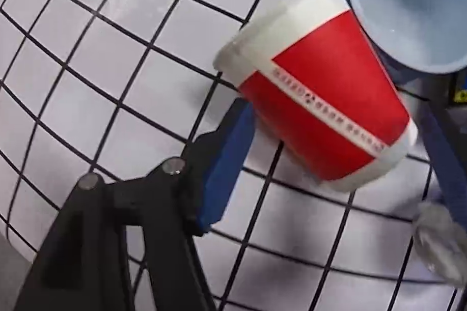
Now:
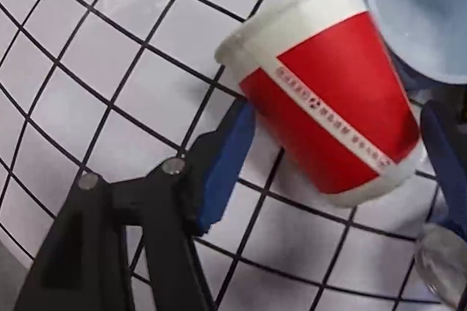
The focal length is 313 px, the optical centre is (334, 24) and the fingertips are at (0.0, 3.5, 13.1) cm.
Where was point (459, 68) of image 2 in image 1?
[442, 59]
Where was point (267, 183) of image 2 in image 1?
[270, 171]
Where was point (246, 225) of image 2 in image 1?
[252, 212]
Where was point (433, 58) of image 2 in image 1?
[417, 51]
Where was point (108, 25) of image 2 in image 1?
[114, 29]
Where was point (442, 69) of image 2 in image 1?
[427, 61]
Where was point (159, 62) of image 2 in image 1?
[164, 62]
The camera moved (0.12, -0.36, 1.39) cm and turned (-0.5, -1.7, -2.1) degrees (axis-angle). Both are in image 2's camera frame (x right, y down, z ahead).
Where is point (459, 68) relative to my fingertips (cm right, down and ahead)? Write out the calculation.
In image 1: (442, 59)
Lens distortion: small
Corrected for the turn = (442, 59) rotated by (0.5, 1.7, 2.1) degrees = (451, 61)
Shift in x = 451 − 459 = -8 px, too small to triangulate
Depth ≈ 15.0 cm
Right of the camera ≈ 6.4 cm
Down from the camera ≈ 2.3 cm
Offset = (right, down, depth) − fingertips = (6.4, 2.3, 15.0) − (0.0, 3.5, 13.1) = (6.4, -1.2, 1.9) cm
Between the fingers? no
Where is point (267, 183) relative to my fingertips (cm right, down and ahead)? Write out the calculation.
In image 1: (270, 171)
Lens distortion: too large to triangulate
Depth ≈ 14.0 cm
Right of the camera ≈ -3.4 cm
Down from the camera ≈ 8.0 cm
Offset = (right, down, depth) − fingertips = (-3.4, 8.0, 14.0) − (0.0, 3.5, 13.1) = (-3.4, 4.5, 0.9) cm
Between the fingers? no
